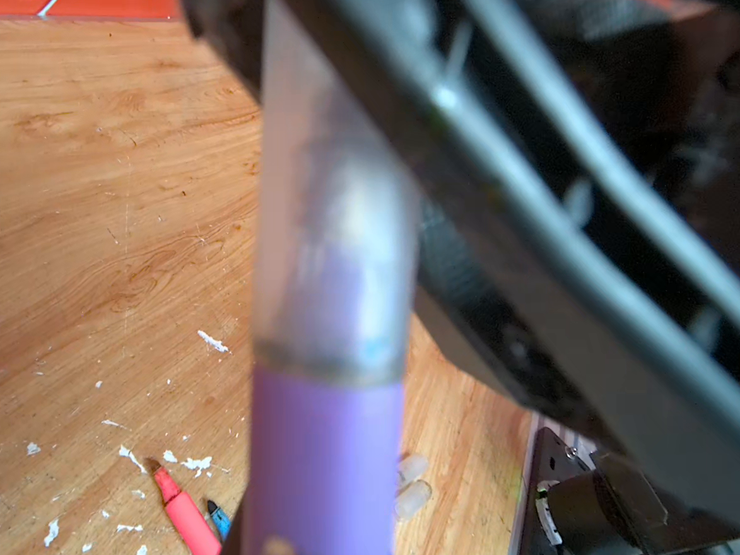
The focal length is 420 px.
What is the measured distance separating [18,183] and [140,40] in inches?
12.39

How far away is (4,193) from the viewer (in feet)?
0.952

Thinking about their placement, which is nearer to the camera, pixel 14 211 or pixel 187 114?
pixel 14 211

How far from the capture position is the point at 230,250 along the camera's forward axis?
403 millimetres

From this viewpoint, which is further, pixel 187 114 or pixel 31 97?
pixel 187 114

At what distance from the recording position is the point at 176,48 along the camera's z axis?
21.90 inches

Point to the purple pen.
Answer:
[319,512]

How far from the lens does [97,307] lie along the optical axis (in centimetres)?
29.0

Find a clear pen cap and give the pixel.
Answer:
(332, 257)

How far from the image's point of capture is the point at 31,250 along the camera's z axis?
0.280 metres

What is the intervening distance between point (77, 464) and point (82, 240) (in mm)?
165

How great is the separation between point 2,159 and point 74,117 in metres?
0.093

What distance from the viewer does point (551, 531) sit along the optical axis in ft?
1.391

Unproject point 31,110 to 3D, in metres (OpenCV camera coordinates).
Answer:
(-0.322, -0.149, 0.346)

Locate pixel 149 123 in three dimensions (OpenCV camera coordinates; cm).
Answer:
(-24.9, -16.3, 43.5)

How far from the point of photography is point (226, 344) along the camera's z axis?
343 mm

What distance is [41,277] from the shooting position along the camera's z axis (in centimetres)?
27.5

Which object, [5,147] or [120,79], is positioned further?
[120,79]

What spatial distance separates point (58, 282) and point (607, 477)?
455mm
